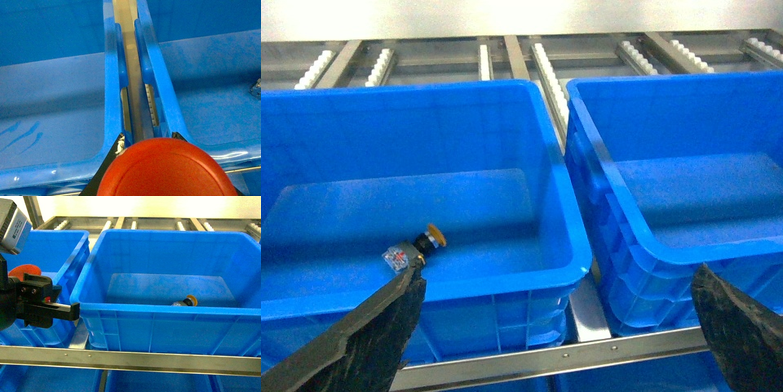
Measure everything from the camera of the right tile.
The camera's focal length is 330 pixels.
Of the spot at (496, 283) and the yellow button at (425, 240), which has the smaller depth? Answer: The spot at (496, 283)
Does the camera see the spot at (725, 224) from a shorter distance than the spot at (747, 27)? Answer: Yes
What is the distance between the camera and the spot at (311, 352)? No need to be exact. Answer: ~65 millimetres
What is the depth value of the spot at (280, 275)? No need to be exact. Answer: ~430 millimetres
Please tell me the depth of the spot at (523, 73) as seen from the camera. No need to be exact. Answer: ~836 millimetres
